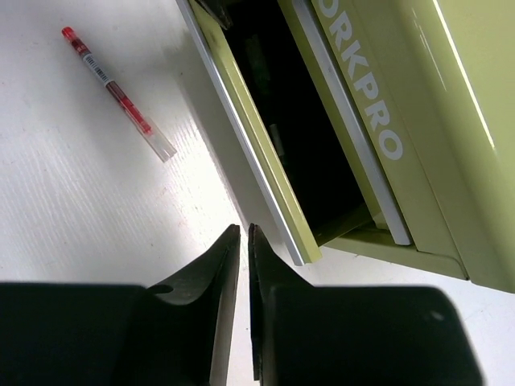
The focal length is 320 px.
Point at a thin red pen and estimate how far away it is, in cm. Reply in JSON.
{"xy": [150, 133], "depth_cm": 28.7}
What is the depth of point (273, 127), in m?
0.302
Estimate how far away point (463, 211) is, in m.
0.148
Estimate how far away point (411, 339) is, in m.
0.031
